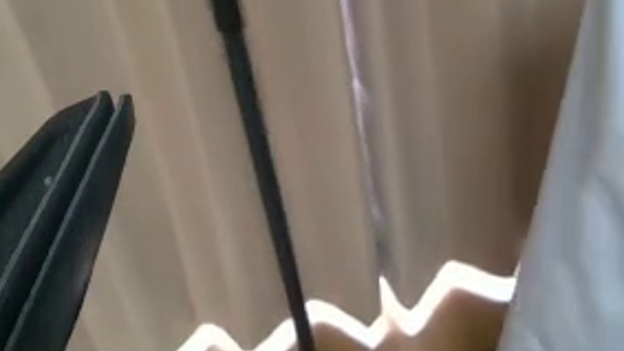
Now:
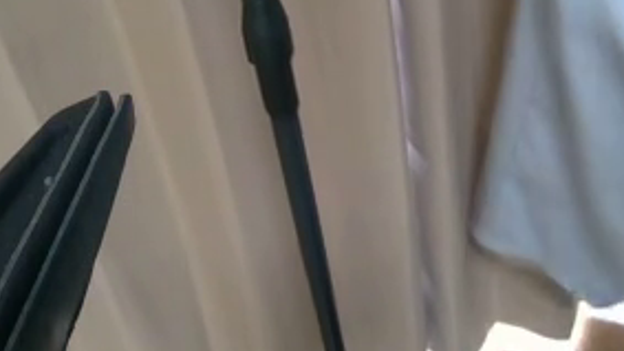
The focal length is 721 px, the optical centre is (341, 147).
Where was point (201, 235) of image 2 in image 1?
[174, 164]
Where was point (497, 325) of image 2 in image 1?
[449, 263]
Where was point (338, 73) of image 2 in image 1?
[293, 19]
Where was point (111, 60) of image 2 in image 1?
[93, 2]
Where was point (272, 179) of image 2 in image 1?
[236, 115]
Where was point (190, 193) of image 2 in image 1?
[164, 124]
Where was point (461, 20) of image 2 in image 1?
out of view
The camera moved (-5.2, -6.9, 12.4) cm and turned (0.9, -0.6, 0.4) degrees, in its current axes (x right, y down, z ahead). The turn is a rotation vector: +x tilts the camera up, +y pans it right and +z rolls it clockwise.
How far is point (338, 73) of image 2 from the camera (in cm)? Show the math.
In image 1: (293, 19)
Lens distortion: small
Without the rotation = (293, 19) rotated by (-0.9, 0.6, -0.4) degrees = (300, 31)
Disparity in y = 31 - 73 = -42 px
Pixels from centre = 31 - 147 = -116 px
Depth = (focal length * move down - pixels from centre * move ahead) / disparity = (721 * (-6.9) - (-116) * 12.4) / (-42) = (-4974.9 - (-1438.4)) / (-42) = -3536.5 / (-42) = 84.2 cm
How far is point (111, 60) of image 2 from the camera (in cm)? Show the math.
In image 1: (93, 2)
Lens distortion: small
Without the rotation = (93, 2) rotated by (-0.9, 0.6, -0.4) degrees = (101, 16)
Disparity in y = 16 - 60 = -44 px
Pixels from centre = 16 - 147 = -131 px
Depth = (focal length * move down - pixels from centre * move ahead) / disparity = (721 * (-6.9) - (-131) * 12.4) / (-44) = (-4974.9 - (-1624.4)) / (-44) = -3350.5 / (-44) = 76.1 cm
